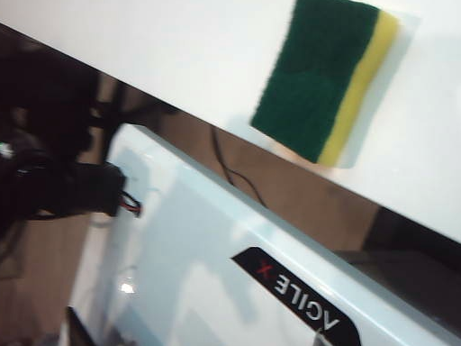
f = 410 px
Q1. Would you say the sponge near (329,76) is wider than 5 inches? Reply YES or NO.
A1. NO

